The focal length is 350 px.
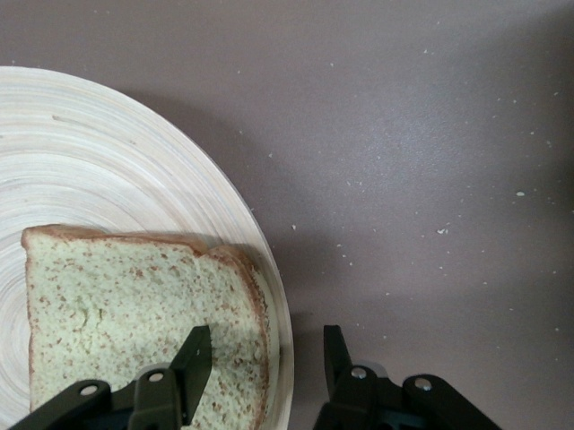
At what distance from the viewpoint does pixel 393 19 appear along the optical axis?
0.197m

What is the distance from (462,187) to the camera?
195 mm

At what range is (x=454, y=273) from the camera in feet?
0.645

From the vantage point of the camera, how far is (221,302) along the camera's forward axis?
0.158m

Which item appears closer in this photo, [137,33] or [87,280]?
[87,280]

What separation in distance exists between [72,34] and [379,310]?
0.833 feet

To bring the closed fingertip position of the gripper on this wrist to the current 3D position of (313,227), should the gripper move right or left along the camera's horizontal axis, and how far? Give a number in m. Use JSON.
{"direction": "right", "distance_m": 0.025}

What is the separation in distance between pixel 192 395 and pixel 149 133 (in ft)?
0.397

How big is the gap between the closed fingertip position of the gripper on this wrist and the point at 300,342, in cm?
4.8

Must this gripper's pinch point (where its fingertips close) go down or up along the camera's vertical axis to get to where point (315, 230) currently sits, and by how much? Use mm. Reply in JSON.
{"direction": "up", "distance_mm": 51}

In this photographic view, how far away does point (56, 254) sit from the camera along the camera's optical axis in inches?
6.90

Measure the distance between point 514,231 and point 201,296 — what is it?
0.172 meters

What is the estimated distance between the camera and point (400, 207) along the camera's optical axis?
0.651 feet

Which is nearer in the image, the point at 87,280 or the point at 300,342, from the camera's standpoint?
the point at 87,280

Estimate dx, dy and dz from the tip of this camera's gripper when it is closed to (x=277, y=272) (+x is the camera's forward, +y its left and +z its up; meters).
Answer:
(0.002, -0.005, 0.033)

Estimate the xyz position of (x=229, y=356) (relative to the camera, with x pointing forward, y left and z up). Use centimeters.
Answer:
(15.9, 2.8, -6.4)

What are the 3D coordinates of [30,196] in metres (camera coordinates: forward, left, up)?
(0.198, 0.150, 0.011)

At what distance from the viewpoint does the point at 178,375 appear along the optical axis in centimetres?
12.0

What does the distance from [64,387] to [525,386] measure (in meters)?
0.251

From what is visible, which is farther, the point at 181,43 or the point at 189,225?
the point at 181,43

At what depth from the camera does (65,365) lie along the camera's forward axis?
17.7 centimetres

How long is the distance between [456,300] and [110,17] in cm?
26.9

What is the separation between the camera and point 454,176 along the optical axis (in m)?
0.195

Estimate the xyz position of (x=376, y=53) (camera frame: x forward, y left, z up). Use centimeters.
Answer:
(19.8, -5.0, 9.4)

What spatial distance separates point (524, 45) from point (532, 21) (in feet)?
0.044
